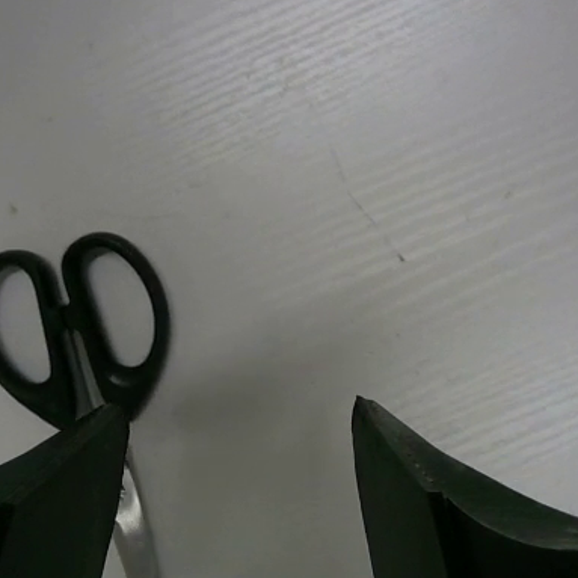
1. Does the scissors lie on the left-hand or right-hand side of the gripper?
left
2. Would moving the gripper 67 millimeters in its pointing direction leave it still before the scissors?
No
